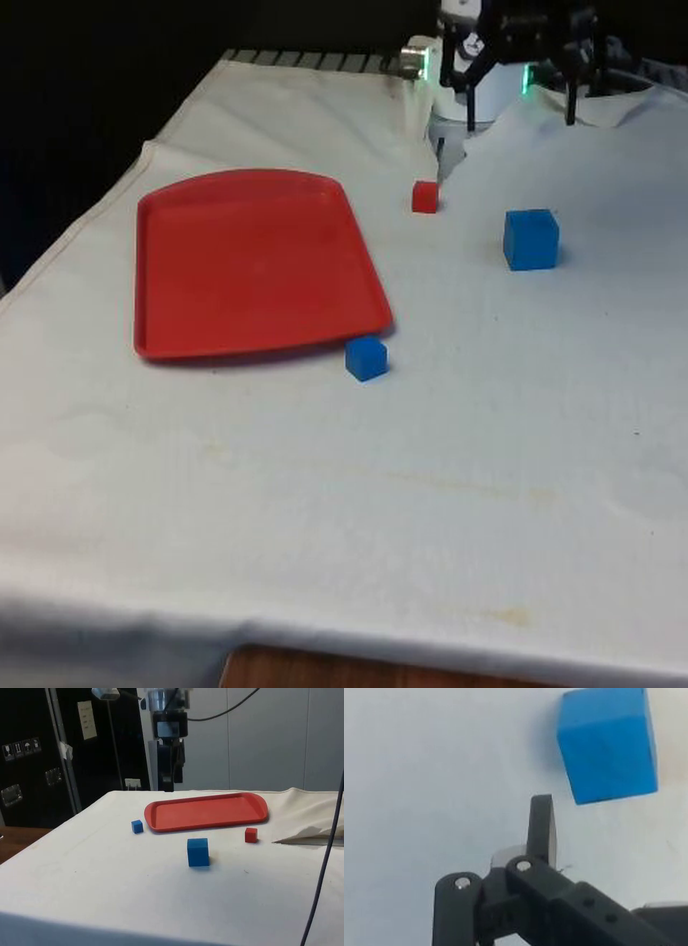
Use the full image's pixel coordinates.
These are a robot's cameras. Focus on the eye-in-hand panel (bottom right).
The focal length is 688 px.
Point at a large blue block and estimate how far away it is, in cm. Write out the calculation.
Location: (604, 739)
Opposite edges: (559, 748), (652, 734)
Span in the image = √((652 - 559)² + (748 - 734)²) = 94 px
Physical span ≈ 5.1 cm
Distance from the camera = focal length × physical span / span in the image = 688 × 5.1 / 94 = 37.3 cm
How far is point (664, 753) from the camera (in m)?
0.433
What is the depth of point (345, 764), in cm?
45.7
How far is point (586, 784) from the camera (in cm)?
39.5
